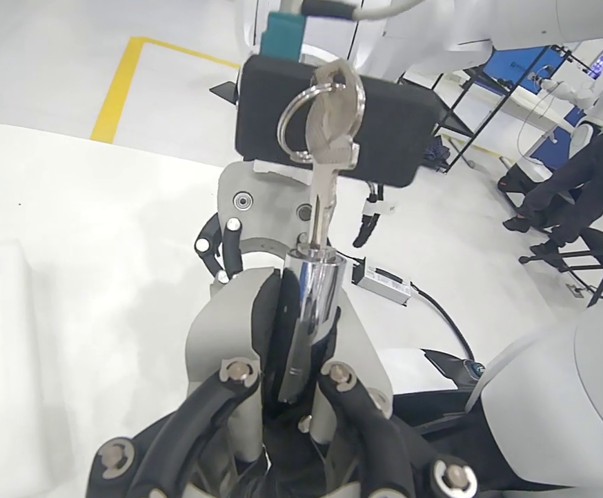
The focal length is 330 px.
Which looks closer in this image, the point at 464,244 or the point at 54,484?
the point at 54,484

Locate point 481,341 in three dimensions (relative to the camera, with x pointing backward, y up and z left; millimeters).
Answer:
(-1656, -459, -901)

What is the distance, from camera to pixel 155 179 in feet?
1.79

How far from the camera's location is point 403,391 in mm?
791

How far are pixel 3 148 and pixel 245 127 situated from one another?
1.843 ft

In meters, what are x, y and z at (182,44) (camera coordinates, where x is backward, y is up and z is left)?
(-2.708, 1.618, 0.943)

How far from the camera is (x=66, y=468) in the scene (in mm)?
245

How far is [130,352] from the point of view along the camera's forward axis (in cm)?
34.0

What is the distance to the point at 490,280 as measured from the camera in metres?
2.09

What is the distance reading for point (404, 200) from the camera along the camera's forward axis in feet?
7.75

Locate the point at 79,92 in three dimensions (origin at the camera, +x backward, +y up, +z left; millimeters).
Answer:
(-1772, 858, 1206)

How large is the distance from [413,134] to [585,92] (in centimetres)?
356.6

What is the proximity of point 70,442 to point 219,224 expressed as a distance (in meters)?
0.26

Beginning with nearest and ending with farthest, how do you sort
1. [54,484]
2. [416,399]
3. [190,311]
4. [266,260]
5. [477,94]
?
[54,484], [190,311], [266,260], [416,399], [477,94]

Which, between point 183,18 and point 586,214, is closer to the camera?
point 586,214

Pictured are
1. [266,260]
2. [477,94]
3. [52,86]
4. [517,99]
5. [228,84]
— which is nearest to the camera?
[266,260]

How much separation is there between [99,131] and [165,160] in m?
1.34

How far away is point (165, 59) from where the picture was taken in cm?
241.8

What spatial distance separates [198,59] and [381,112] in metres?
3.00

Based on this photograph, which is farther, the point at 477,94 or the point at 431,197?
the point at 477,94

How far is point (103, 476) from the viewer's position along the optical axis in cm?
5.9

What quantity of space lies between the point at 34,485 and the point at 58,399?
8.4 centimetres

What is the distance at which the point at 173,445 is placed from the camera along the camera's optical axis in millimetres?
63
